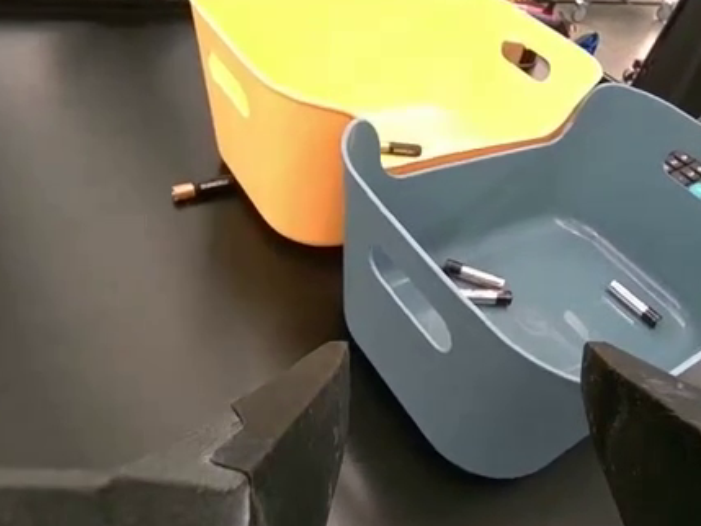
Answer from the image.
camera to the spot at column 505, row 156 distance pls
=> about 34.7 centimeters
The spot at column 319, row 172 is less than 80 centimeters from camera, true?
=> yes
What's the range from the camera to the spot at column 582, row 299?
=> about 36.9 centimeters
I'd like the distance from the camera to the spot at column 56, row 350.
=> about 29.6 centimeters
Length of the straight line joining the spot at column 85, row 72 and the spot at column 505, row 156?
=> about 37.4 centimeters
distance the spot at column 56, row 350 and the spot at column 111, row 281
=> about 5.3 centimeters
